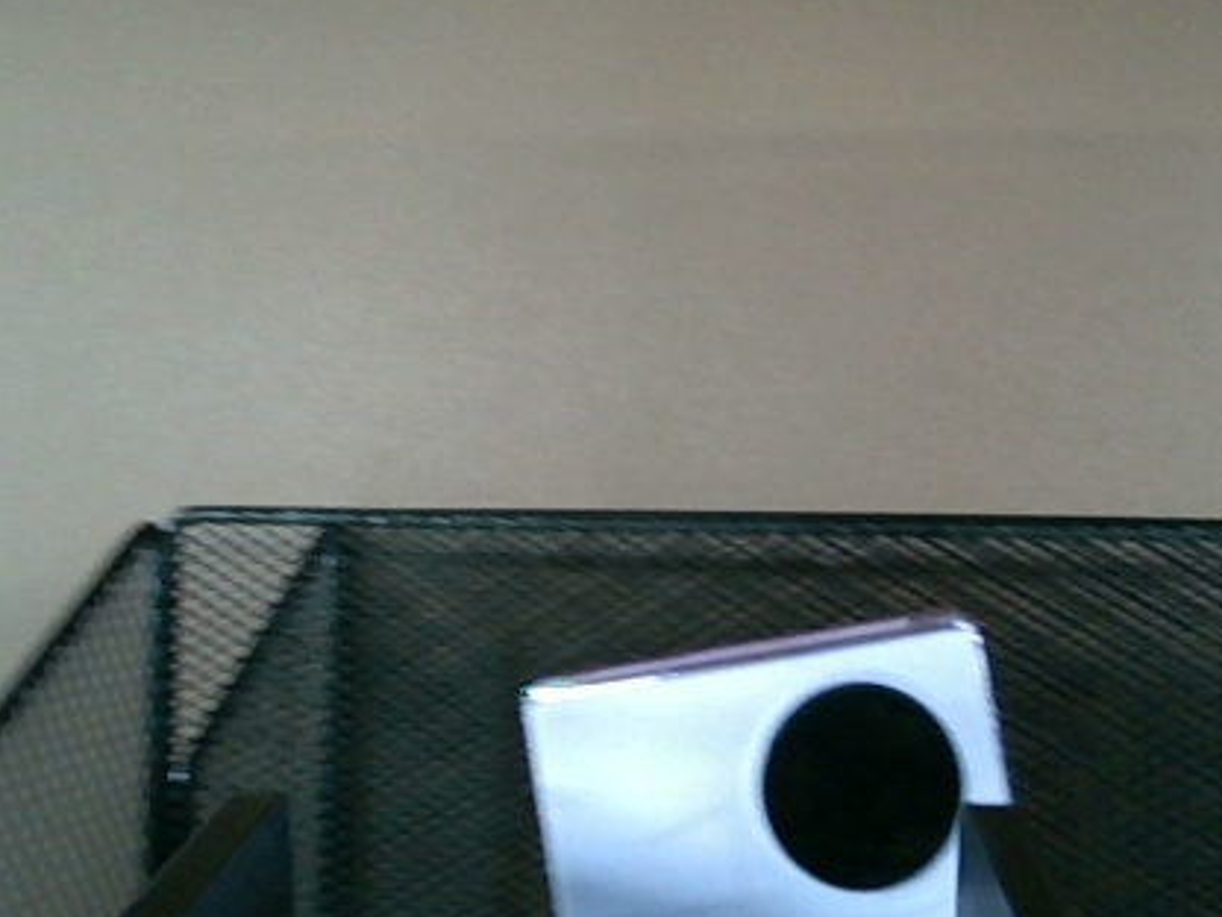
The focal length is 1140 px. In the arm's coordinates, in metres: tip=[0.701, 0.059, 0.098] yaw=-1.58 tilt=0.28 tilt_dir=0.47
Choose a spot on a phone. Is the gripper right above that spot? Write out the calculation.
Phone: pixel (750, 800)
Where the gripper would land: (654, 805)
Error right in the picture: about 0.015 m
Error up in the picture: about 0.001 m
Picture right, in the arm's axes = (cos(yaw), sin(yaw)) = (cos(-1.58), sin(-1.58)) = (-0.009, -1.000)
Picture up, in the arm's axes = (-sin(yaw), cos(yaw)) = (1.000, -0.009)
Move = error right * picture right + error up * picture up = 0.015 * (-0.009, -1.000) + 0.001 * (1.000, -0.009) = (0.001, -0.015) m
Target = tip + move = (0.701, 0.059) + (0.001, -0.015) = (0.702, 0.044) m
Length of the move = sqrt(0.001^2 + (-0.015)^2) = 0.015 m
Lined up (within 0.02 m)? 0.015 < 0.02, so yes
